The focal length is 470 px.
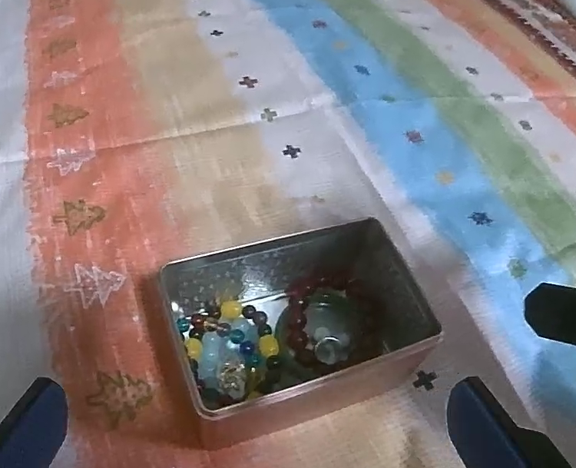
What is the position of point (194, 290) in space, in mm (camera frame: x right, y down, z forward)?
(-56, 34, 281)

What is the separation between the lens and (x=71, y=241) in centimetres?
32.0

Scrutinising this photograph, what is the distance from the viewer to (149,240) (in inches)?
13.22

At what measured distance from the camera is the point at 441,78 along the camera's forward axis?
0.564 meters

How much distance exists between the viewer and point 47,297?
0.940ft

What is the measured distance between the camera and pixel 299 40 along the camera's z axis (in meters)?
0.557

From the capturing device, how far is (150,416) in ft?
0.831

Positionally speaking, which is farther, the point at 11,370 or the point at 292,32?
the point at 292,32

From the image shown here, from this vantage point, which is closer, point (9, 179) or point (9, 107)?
point (9, 179)

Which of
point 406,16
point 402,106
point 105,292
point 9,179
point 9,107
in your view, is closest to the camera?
point 105,292

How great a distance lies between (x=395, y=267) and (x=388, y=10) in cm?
55.1

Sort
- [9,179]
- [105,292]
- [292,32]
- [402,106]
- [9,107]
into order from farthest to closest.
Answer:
[292,32], [402,106], [9,107], [9,179], [105,292]

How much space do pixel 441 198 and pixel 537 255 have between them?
4.18 inches

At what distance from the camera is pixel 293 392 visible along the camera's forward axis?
0.220 metres

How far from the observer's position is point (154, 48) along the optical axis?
503mm

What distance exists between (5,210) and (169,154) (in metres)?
0.149

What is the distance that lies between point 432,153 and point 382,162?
6.6cm

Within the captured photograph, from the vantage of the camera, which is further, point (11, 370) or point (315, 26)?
point (315, 26)

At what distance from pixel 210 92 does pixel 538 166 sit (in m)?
0.374

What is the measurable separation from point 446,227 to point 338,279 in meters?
0.126

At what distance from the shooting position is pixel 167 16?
0.554 meters

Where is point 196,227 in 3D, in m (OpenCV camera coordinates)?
(-0.069, -0.005, 0.353)

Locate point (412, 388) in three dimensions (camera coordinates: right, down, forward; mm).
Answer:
(83, 101, 293)
